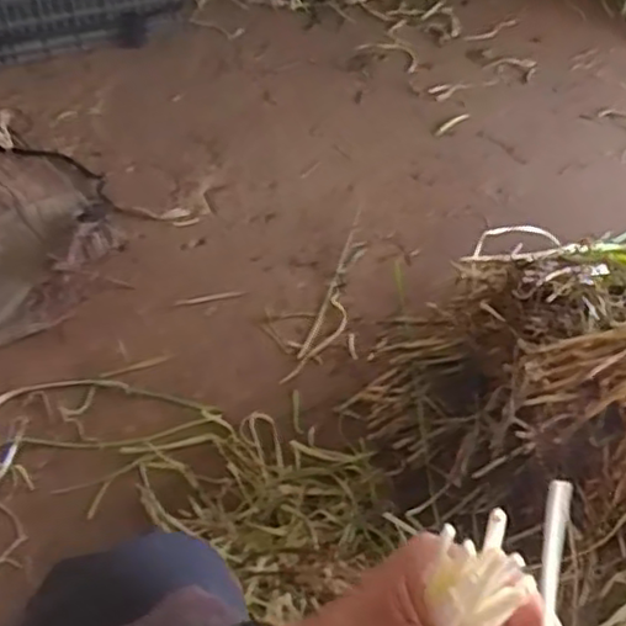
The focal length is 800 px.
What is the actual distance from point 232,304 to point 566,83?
0.90 m

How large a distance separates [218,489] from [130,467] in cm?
11.5

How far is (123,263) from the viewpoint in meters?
1.23

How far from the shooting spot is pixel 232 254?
1246 mm

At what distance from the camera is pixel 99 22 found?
1632mm

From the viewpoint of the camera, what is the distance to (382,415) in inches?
39.43

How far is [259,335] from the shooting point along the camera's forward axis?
1129mm

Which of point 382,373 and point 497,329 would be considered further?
point 382,373

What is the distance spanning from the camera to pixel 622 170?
4.609 ft

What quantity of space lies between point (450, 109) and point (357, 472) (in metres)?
0.83

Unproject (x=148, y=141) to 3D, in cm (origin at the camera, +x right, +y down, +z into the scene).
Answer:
(-28.6, -30.4, 142.8)

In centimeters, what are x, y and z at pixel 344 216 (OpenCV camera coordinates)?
(5.4, -16.2, 132.2)

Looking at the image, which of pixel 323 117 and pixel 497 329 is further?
pixel 323 117

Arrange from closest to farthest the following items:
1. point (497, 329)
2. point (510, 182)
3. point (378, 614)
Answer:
point (378, 614), point (497, 329), point (510, 182)

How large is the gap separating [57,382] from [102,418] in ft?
0.29

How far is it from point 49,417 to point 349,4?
119.0 centimetres

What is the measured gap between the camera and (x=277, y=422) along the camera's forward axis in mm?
1049

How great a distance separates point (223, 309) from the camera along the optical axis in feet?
3.85

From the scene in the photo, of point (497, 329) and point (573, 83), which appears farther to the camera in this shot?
point (573, 83)

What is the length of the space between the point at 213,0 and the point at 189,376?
3.433ft

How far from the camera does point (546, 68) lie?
1.62 metres

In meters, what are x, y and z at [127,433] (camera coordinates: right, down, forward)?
(-0.228, 0.148, 1.035)

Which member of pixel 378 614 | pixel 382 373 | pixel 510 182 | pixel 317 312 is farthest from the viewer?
pixel 510 182
